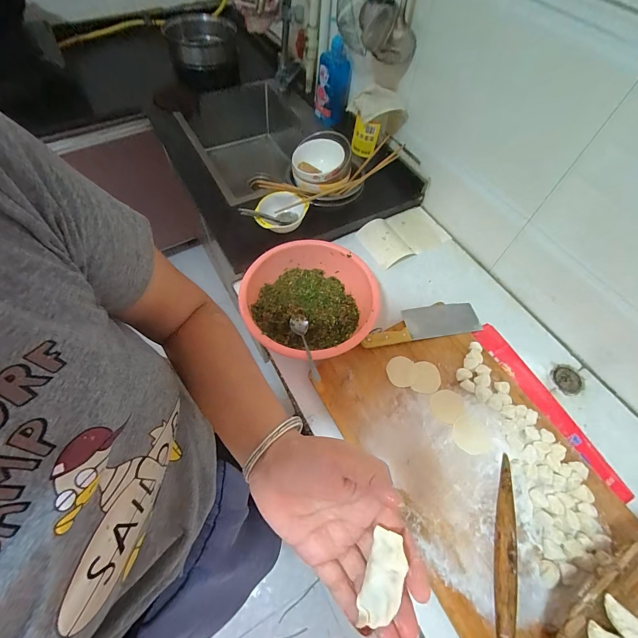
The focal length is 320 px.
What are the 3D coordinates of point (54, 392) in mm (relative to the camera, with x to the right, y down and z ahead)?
(-159, 44, 192)

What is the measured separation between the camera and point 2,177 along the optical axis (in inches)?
6.68

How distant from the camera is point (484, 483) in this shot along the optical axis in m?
0.575

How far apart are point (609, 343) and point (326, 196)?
2.328ft

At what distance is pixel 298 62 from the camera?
1142 millimetres

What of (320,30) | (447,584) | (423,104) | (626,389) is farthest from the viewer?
(320,30)

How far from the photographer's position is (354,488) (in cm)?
22.8

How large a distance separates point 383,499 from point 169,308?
26.8 centimetres

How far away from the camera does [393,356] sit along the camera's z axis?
0.690m

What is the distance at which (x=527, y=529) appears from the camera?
545 millimetres

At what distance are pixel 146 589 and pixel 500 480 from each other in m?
0.551

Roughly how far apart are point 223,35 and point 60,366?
1541 millimetres

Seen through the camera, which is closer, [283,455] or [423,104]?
[283,455]

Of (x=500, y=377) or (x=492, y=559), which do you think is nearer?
(x=492, y=559)

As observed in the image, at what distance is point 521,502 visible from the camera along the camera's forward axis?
562mm

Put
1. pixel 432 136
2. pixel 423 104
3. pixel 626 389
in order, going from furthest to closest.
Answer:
pixel 432 136 → pixel 423 104 → pixel 626 389

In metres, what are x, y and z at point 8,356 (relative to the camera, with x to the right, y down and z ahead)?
(-0.166, 0.020, 0.171)

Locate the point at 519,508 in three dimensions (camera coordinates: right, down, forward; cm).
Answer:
(35.0, 33.0, 55.9)

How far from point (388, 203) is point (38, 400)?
85.7 cm

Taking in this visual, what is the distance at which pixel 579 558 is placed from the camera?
514mm

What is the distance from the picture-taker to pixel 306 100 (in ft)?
3.863

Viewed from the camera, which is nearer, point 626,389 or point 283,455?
point 283,455

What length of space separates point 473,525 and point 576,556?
156 millimetres
